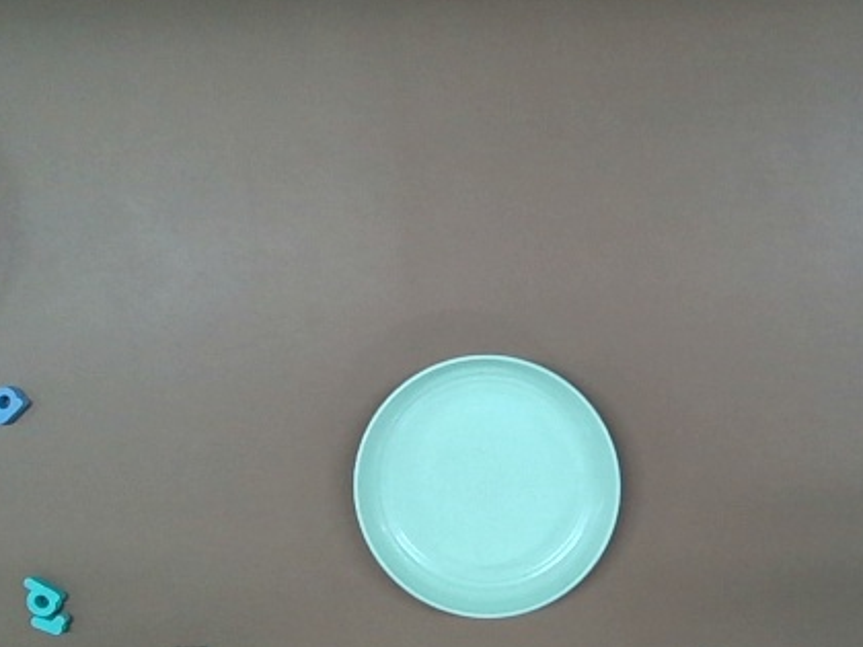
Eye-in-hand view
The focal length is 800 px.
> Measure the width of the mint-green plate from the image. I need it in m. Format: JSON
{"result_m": 0.199}
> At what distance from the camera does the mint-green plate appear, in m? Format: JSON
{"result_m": 0.611}
